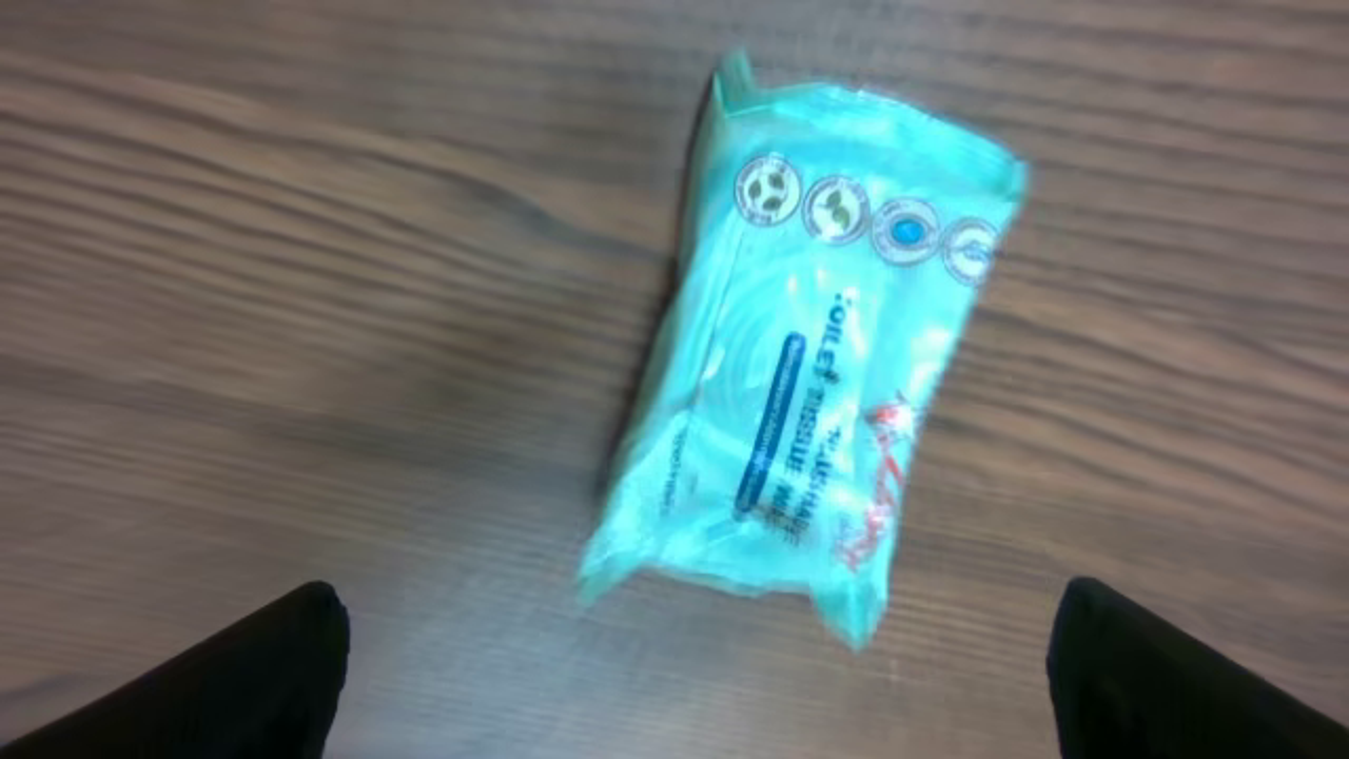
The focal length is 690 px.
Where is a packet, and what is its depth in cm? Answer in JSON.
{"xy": [854, 201], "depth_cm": 14.7}
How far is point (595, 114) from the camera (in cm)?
16.0
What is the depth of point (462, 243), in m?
0.166
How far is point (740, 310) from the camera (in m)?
0.149
